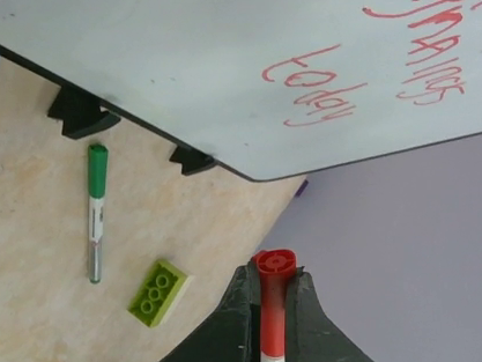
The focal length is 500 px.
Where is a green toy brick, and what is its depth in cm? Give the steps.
Location: (164, 281)
Endpoints: (141, 319), (174, 267)
Span in the image = √((174 − 141)² + (319 − 267)²) = 62 px
Actual span ≈ 6.5 cm
Distance = focal length × actual span / span in the image = 500 × 6.5 / 62 = 52.4 cm
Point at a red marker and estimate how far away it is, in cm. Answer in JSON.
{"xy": [273, 260], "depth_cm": 13.8}
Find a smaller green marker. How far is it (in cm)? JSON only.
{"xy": [96, 150], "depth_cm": 32.4}
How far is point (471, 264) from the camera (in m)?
0.824
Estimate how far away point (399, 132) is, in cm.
44.2
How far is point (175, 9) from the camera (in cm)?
20.3
